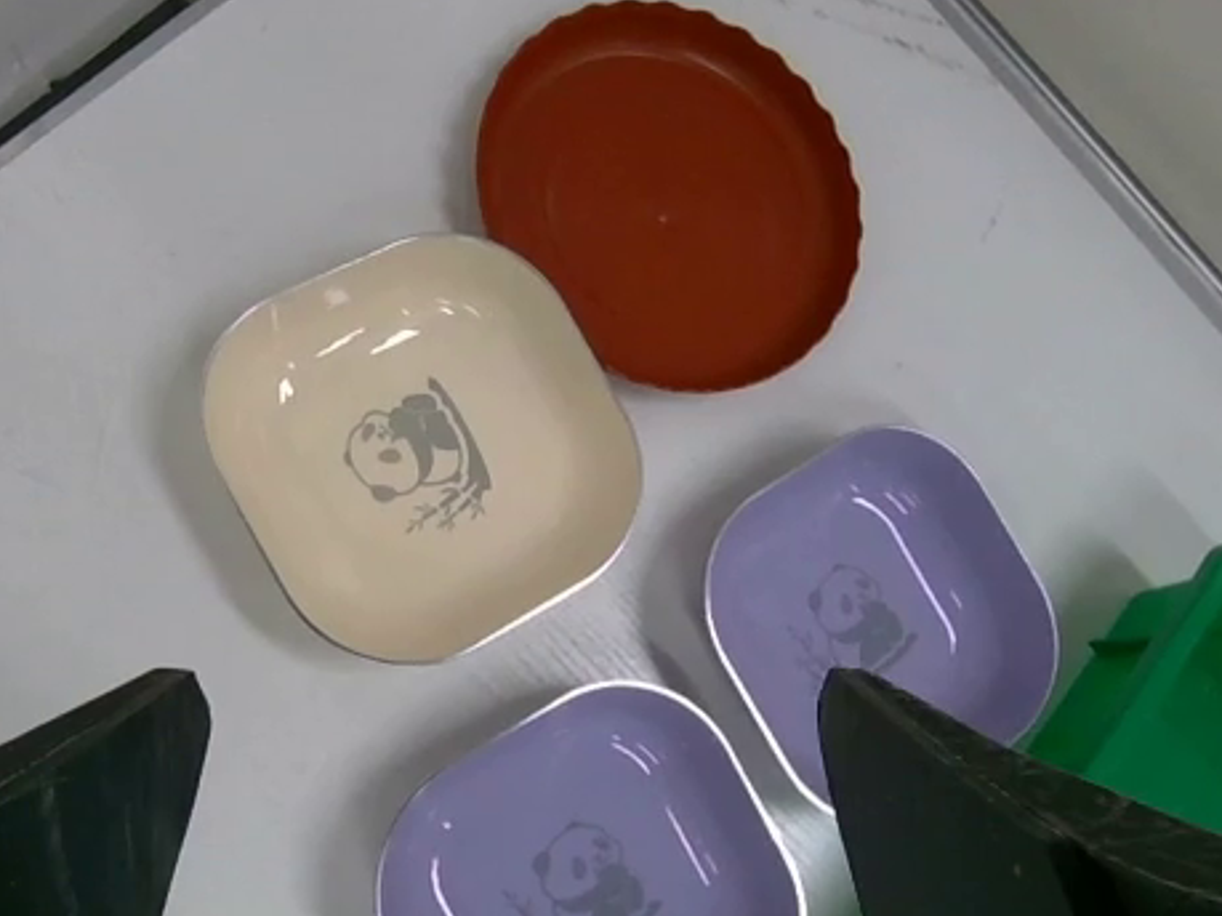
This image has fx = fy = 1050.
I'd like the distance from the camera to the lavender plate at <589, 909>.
39.9cm
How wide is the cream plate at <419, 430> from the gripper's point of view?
14.4cm
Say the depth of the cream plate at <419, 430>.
40.7cm
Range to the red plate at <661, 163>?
45.1cm
